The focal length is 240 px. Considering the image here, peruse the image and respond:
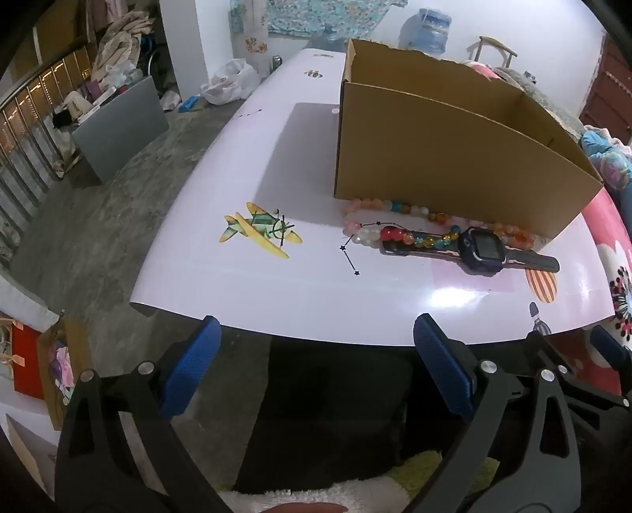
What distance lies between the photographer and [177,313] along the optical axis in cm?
16.2

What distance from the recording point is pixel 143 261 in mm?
713

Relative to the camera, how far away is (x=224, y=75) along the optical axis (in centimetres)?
125.3

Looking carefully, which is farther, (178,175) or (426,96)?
(178,175)

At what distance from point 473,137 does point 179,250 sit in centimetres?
25.4

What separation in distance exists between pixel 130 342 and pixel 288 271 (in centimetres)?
74.0

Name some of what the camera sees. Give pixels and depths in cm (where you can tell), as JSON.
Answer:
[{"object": "plane", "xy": [261, 231], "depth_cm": 20.1}, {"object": "open cardboard box", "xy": [442, 158], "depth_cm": 16.1}, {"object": "white table", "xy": [277, 284], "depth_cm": 17.7}, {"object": "blue smartwatch", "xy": [484, 247], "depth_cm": 17.9}, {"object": "grey panel", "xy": [123, 126]}]

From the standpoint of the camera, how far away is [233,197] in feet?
0.723

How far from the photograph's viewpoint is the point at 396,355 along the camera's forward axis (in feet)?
0.530

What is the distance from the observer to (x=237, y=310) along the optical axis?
0.166 m

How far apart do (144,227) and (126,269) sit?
18.8 cm

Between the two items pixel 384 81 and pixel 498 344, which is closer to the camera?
pixel 498 344

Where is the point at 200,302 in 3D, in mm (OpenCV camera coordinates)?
(-89, 39, 167)

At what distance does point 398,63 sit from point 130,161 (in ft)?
4.708

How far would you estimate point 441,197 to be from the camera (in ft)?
0.645

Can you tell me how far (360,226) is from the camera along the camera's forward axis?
0.206m

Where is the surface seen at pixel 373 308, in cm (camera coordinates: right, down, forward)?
(4.0, 4.1, 17.0)
